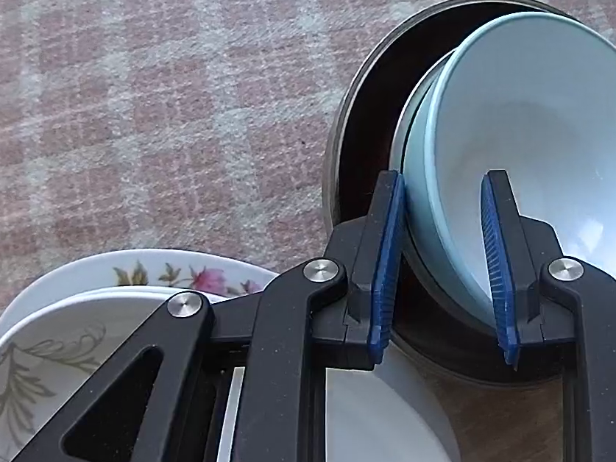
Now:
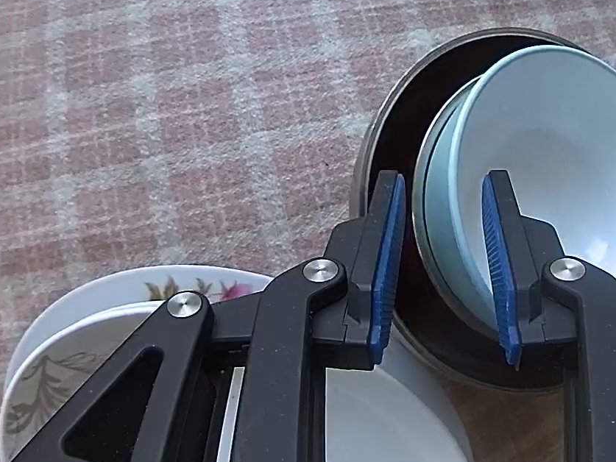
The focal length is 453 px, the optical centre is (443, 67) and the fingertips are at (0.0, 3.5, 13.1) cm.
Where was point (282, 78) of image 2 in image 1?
[257, 53]
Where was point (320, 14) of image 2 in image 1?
out of view
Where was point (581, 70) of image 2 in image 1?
[571, 40]
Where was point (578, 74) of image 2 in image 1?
[568, 44]
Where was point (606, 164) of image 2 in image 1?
[599, 142]
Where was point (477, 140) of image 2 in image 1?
[456, 114]
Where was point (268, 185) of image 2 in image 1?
[242, 164]
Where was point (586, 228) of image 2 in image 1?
[579, 211]
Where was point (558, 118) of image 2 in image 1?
[547, 91]
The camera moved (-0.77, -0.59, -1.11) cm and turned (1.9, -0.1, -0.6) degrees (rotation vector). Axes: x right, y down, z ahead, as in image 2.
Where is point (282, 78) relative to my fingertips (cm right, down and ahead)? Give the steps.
Same point in image 1: (257, 53)
Lens distortion: too large to triangulate
Depth ~ 20.7 cm
Right of the camera ~ -7.7 cm
Down from the camera ~ 0.5 cm
From the fingertips = (right, down, depth) - fingertips = (-7.7, 0.5, 20.7) - (0.0, 3.5, 13.1) = (-7.7, -3.0, 7.6) cm
Is that point where the fingertips would close? no
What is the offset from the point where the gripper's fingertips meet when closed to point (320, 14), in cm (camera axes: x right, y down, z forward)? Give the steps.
Same point in image 1: out of view, so can't triangulate
Depth ~ 23.1 cm
Right of the camera ~ -6.5 cm
Down from the camera ~ -2.8 cm
From the fingertips = (right, down, depth) - fingertips = (-6.5, -2.8, 23.1) - (0.0, 3.5, 13.1) = (-6.5, -6.3, 10.0) cm
Is that point where the fingertips would close? no
